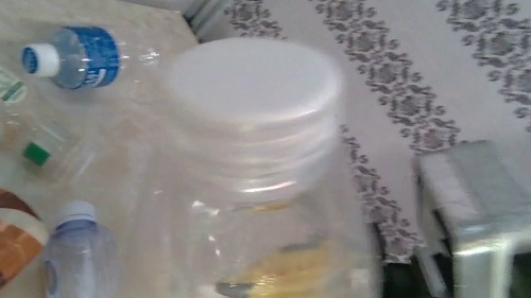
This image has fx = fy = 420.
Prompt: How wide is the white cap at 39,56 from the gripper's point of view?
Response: 3.5 centimetres

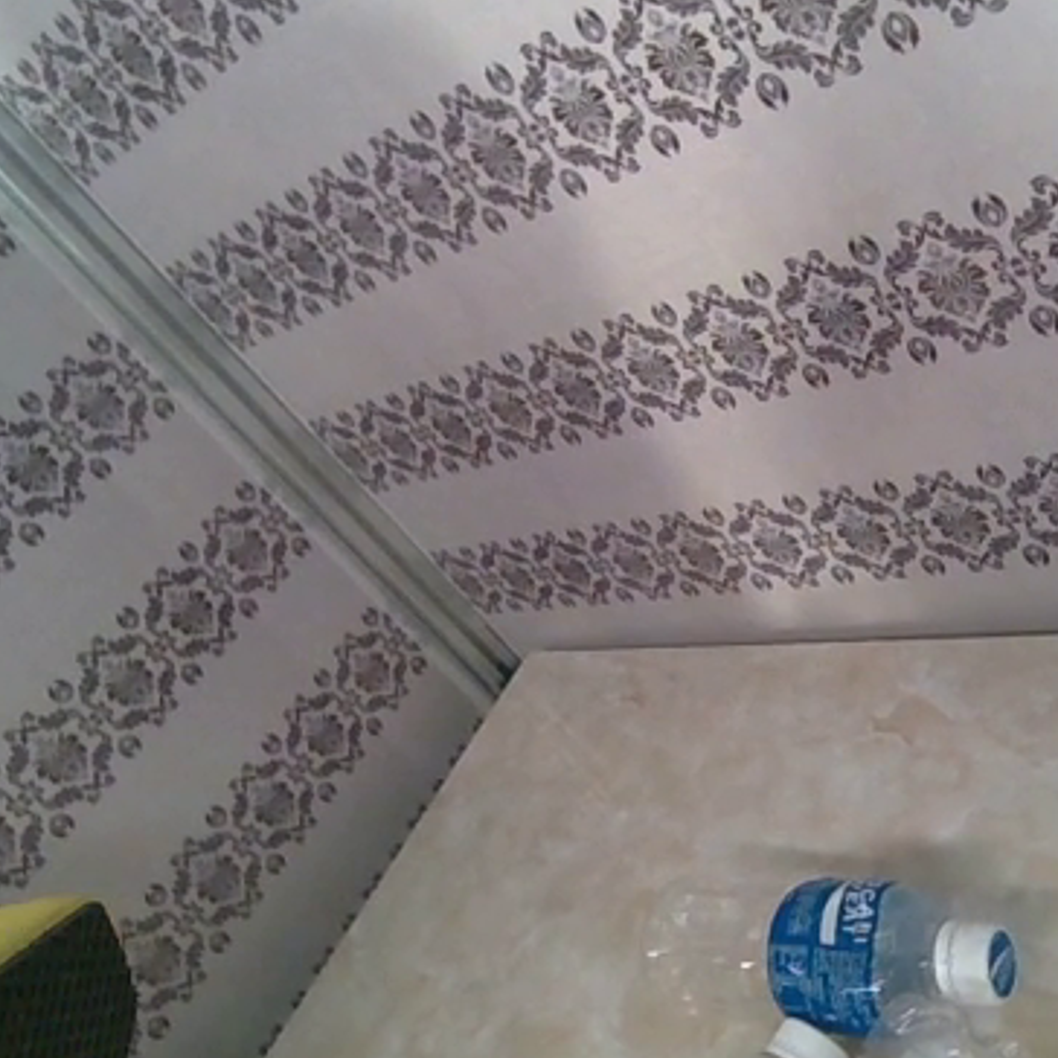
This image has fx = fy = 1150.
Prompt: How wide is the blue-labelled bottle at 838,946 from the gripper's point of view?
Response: 5.9 centimetres

